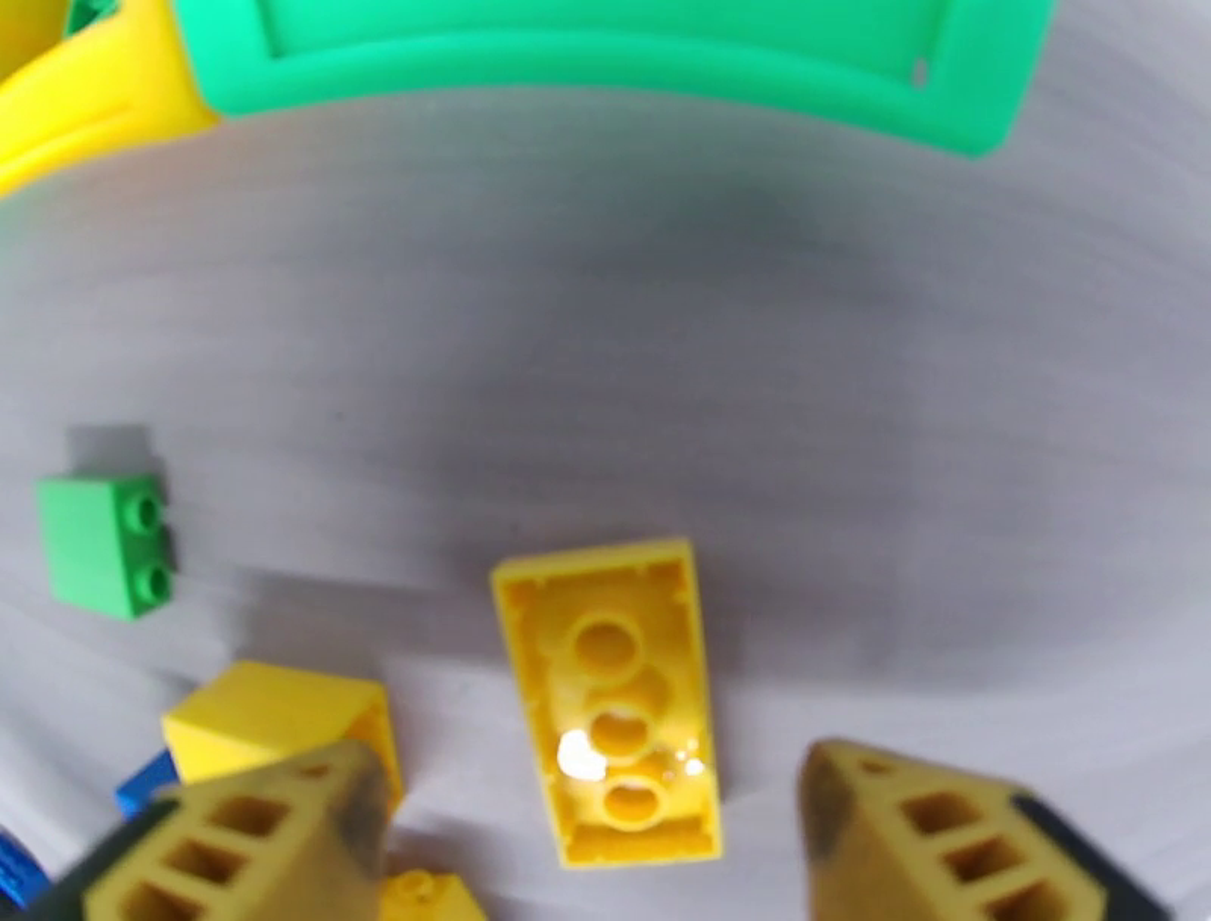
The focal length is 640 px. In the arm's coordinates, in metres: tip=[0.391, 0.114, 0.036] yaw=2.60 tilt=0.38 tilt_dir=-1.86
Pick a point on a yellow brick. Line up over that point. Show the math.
Yellow brick: pixel (414, 897)
Going straight down, the gripper lands at: (619, 754)
Gap right in the picture ≈ -0.046 m
Gap up in the picture ≈ -0.051 m
Picture right, in the arm's axes = (cos(yaw), sin(yaw)) = (cos(2.60), sin(2.60)) = (-0.857, 0.516)
Picture up, in the arm's axes = (-sin(yaw), cos(yaw)) = (-0.516, -0.857)
Move = gap right × picture right + gap up × picture up = -0.046 × (-0.857, 0.516) + (-0.051) × (-0.516, -0.857) = (0.066, 0.020) m
Goal = tip + move = (0.391, 0.114) + (0.066, 0.020) = (0.457, 0.134) m
Distance to move = √(0.066² + 0.020²) = 0.069 m
Lined up already (within 0.02 m)? 0.069 ≥ 0.02, so no
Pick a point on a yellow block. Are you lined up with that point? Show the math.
Yellow block: pixel (603, 624)
Going straight down, the gripper lands at: (619, 754)
Gap right in the picture ≈ -0.003 m
Gap up in the picture ≈ 0.023 m
Picture right, in the arm's axes = (cos(yaw), sin(yaw)) = (cos(2.60), sin(2.60)) = (-0.857, 0.516)
Picture up, in the arm's axes = (-sin(yaw), cos(yaw)) = (-0.516, -0.857)
Move = gap right × picture right + gap up × picture up = -0.003 × (-0.857, 0.516) + 0.023 × (-0.516, -0.857) = (-0.009, -0.021) m
Goal = tip + move = (0.391, 0.114) + (-0.009, -0.021) = (0.382, 0.093) m
Distance to move = √((-0.009)² + (-0.021)²) = 0.023 m
Lined up (within 0.02 m)? 0.023 ≥ 0.02, so no
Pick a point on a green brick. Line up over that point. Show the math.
Green brick: pixel (103, 526)
Going straight down, the gripper lands at: (619, 754)
Gap right in the picture ≈ -0.113 m
Gap up in the picture ≈ 0.033 m
Picture right, in the arm's axes = (cos(yaw), sin(yaw)) = (cos(2.60), sin(2.60)) = (-0.857, 0.516)
Picture up, in the arm's axes = (-sin(yaw), cos(yaw)) = (-0.516, -0.857)
Move = gap right × picture right + gap up × picture up = -0.113 × (-0.857, 0.516) + 0.033 × (-0.516, -0.857) = (0.080, -0.087) m
Goal = tip + move = (0.391, 0.114) + (0.080, -0.087) = (0.471, 0.027) m
Distance to move = √(0.080² + (-0.087)²) = 0.118 m
Lined up already (within 0.02 m)? 0.118 ≥ 0.02, so no
